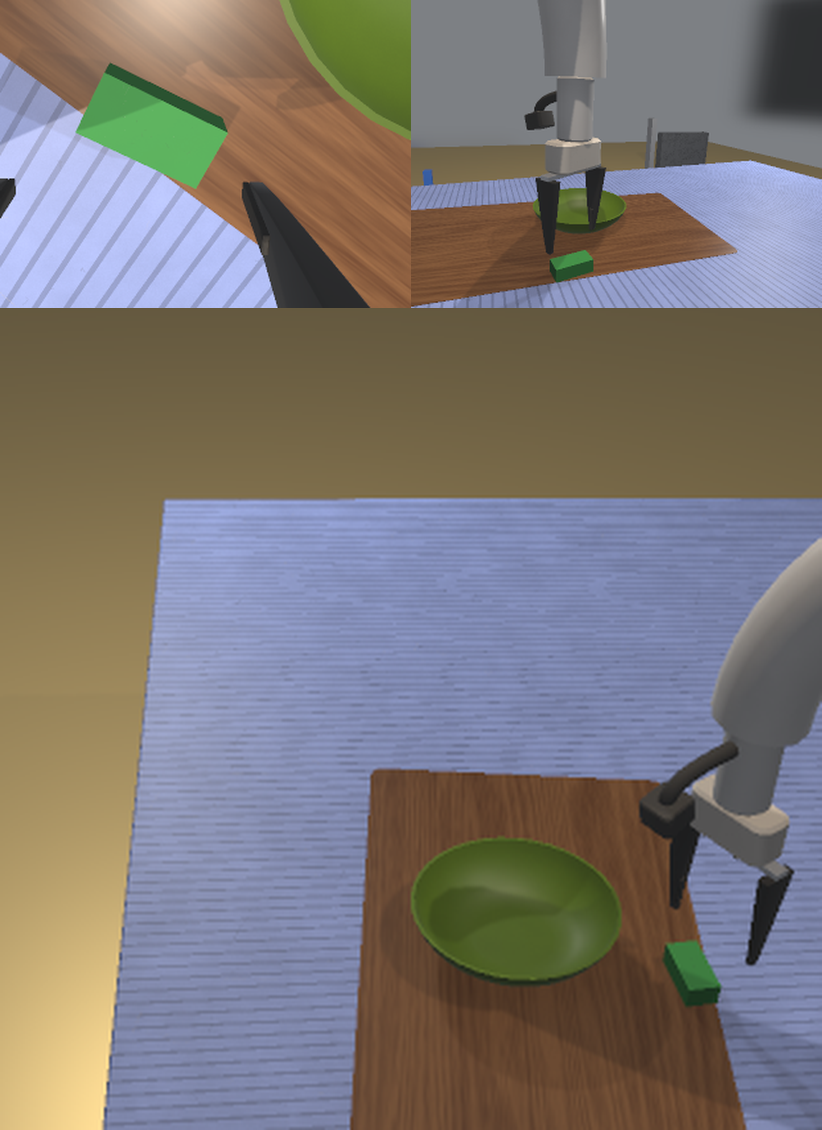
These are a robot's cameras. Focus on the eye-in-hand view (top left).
my fingertips and the block at <152, 126>, less than 5.8 centimeters apart?
(1) No
(2) Yes

(2)

